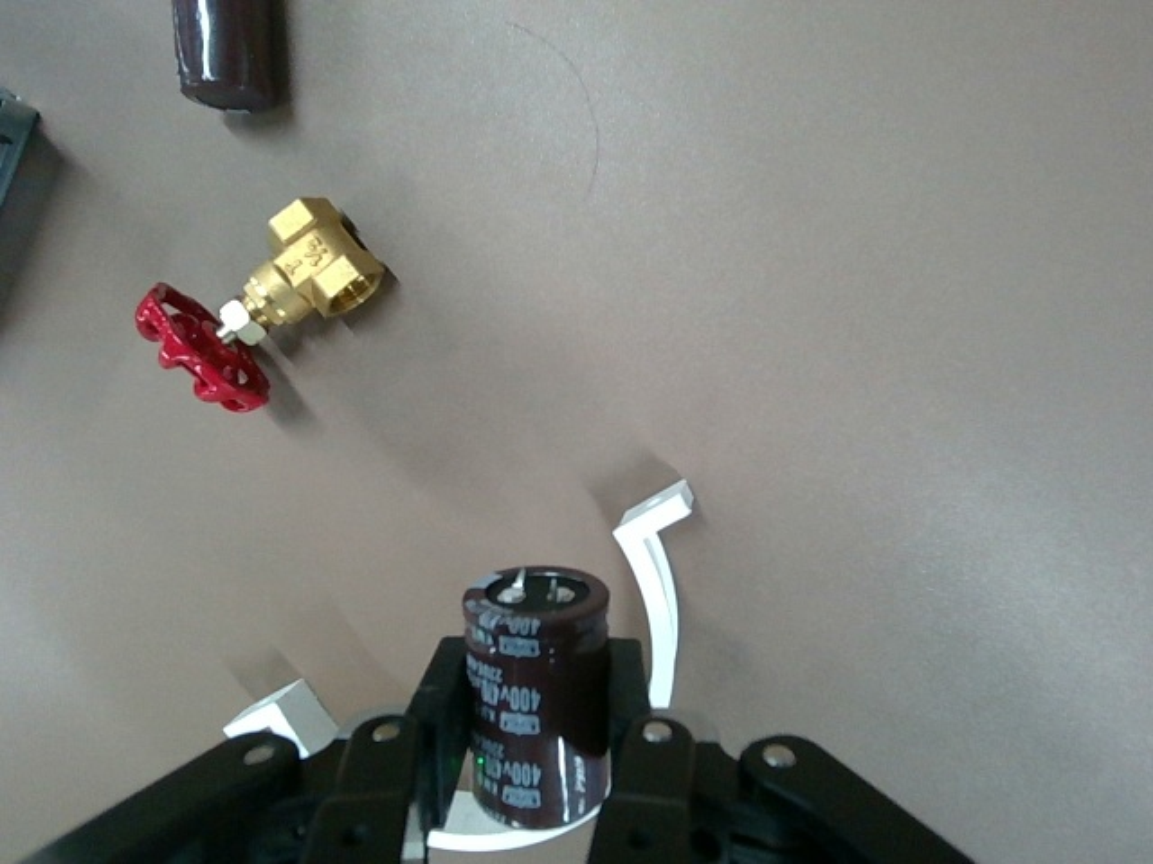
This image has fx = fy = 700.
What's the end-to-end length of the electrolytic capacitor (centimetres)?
5.1
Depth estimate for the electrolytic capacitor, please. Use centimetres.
13.2
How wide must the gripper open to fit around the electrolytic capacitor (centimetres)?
2.7
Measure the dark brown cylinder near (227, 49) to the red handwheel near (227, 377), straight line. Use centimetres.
10.8
